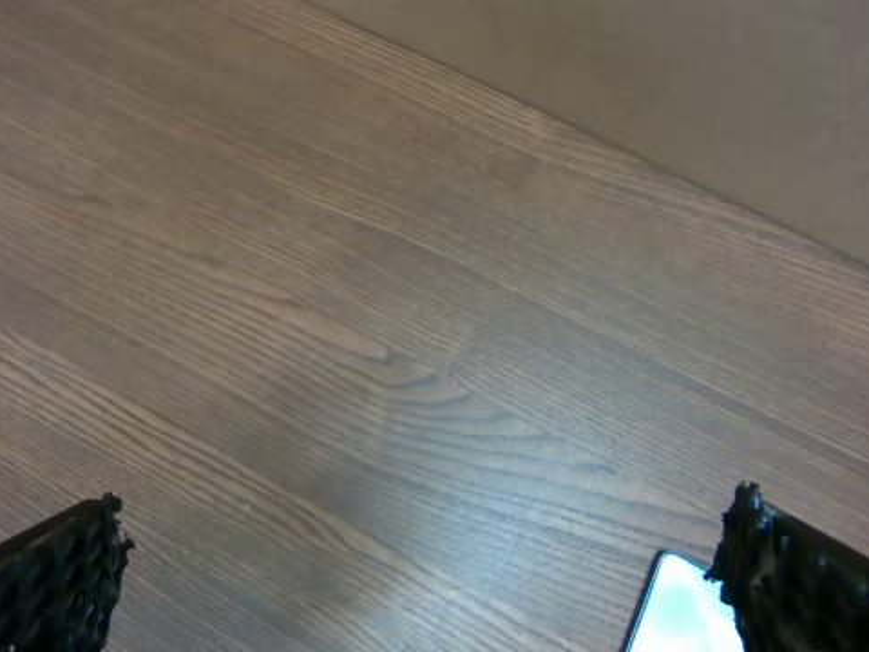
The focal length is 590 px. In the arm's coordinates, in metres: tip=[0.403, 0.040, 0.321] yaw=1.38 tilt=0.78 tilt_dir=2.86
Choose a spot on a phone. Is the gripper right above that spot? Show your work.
Phone: pixel (685, 623)
Where the gripper would land: (359, 523)
Gap right in the image ≈ 0.220 m
Gap up in the image ≈ -0.063 m
Image right, in the arm's axes = (cos(yaw), sin(yaw)) = (cos(1.38), sin(1.38)) = (0.190, 0.982)
Image up, in the arm's axes = (-sin(yaw), cos(yaw)) = (-0.982, 0.190)
Move = gap right × image right + gap up × image up = 0.220 × (0.190, 0.982) + (-0.063) × (-0.982, 0.190) = (0.104, 0.204) m
New position = tip + move = (0.403, 0.040) + (0.104, 0.204) = (0.507, 0.244) m
Length of the move = √(0.104² + 0.204²) = 0.229 m
Lined up (within 0.02 m)? 0.229 ≥ 0.02, so no
